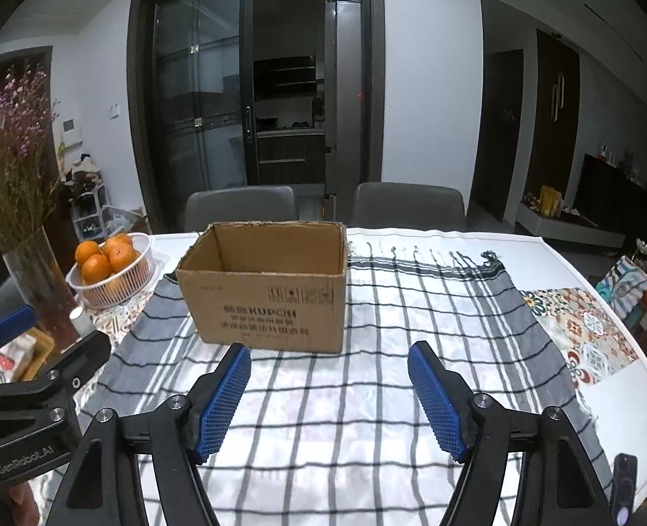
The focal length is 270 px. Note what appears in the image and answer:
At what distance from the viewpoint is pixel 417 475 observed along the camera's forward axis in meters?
0.23

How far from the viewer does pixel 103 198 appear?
1427mm

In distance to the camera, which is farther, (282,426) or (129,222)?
(129,222)

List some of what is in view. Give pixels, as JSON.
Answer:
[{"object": "white bench", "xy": [625, 368]}]

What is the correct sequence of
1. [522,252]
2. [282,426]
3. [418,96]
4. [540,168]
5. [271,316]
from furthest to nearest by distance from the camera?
[540,168], [418,96], [522,252], [271,316], [282,426]

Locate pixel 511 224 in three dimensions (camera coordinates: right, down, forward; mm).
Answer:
(2050, -446, 2462)

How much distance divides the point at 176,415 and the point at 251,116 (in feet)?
5.37

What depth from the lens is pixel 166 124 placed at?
54.99 inches

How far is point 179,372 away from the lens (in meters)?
0.34

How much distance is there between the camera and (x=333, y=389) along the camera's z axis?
344mm

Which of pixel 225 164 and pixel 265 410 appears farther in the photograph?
pixel 225 164

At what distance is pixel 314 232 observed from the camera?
0.44 m

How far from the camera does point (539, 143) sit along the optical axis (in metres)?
1.88

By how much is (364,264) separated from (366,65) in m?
1.33

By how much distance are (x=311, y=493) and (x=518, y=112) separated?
3.35 metres

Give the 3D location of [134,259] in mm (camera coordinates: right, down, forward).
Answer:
(-421, -13, 503)

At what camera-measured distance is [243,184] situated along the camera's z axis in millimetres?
1648

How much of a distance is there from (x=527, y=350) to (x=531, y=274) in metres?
0.30
